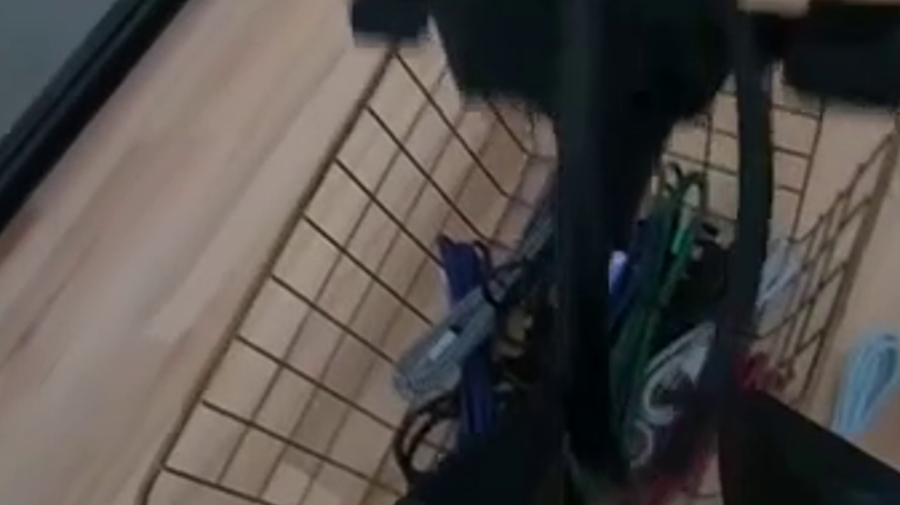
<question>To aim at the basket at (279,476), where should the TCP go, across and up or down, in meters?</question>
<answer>0.164 m to the left / 0.194 m down</answer>
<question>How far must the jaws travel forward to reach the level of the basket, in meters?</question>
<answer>0.291 m</answer>
